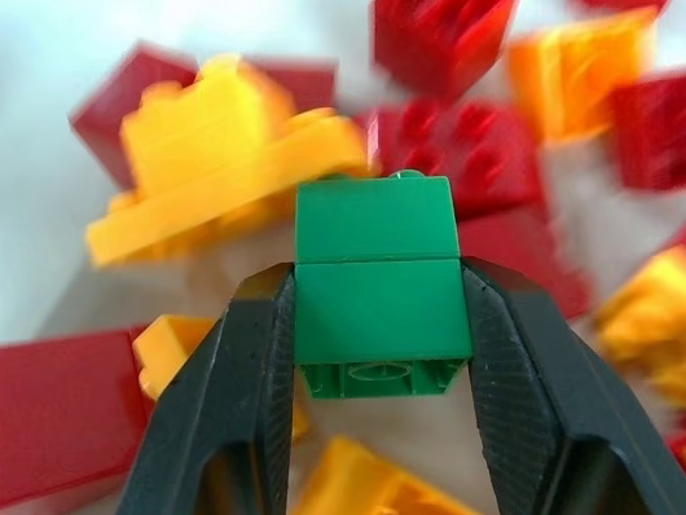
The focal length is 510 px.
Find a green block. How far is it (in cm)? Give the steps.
Position in the image: (399, 216)
Edge pixels: (296, 219), (453, 214)
Size in pixels = √((453 - 296)² + (219 - 214)²) = 157 px
True size ≈ 3.0 cm
Depth = focal length × true size / size in pixels = 510 × 3.0 / 157 = 9.7 cm
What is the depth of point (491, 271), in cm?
8.8
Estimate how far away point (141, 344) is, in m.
0.097
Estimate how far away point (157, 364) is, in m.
0.095
